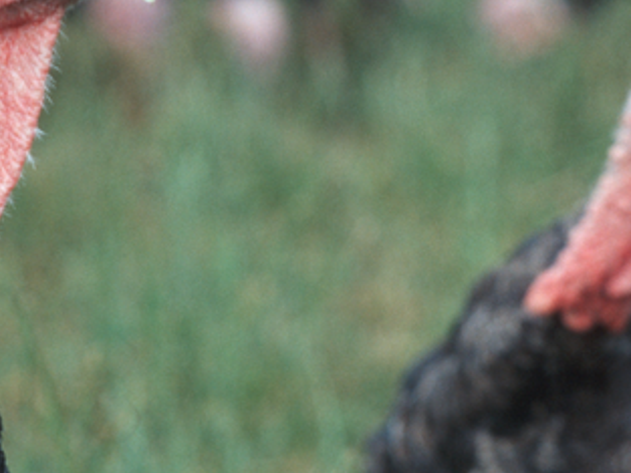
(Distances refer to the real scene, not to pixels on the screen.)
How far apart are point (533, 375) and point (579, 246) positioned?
20 centimetres

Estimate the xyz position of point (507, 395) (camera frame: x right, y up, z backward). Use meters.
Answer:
(0.26, -0.22, -2.01)

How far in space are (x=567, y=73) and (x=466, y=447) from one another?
2.88 meters

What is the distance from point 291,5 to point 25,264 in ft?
8.01

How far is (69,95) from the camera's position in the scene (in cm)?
450

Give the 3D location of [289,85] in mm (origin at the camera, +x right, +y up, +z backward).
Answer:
(-88, 512, -4990)

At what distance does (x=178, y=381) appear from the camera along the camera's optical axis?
309 centimetres

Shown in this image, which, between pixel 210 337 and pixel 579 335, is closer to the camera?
pixel 579 335

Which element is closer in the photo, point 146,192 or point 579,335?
point 579,335

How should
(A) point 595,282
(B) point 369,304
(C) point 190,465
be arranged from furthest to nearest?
(B) point 369,304 → (C) point 190,465 → (A) point 595,282

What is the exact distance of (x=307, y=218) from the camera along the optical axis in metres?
3.99

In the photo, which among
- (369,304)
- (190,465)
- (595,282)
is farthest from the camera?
(369,304)

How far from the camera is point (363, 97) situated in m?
4.86

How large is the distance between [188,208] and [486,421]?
161 cm

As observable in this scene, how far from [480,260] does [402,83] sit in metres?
1.43

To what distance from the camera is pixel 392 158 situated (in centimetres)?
427

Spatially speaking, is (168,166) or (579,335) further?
(168,166)

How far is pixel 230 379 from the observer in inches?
119

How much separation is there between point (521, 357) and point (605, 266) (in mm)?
168

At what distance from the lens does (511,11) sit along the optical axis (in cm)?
520

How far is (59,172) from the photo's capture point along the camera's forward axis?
3.94 meters

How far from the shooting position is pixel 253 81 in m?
4.69

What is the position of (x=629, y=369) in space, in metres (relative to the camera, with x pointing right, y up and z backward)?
(0.43, -0.18, -2.03)
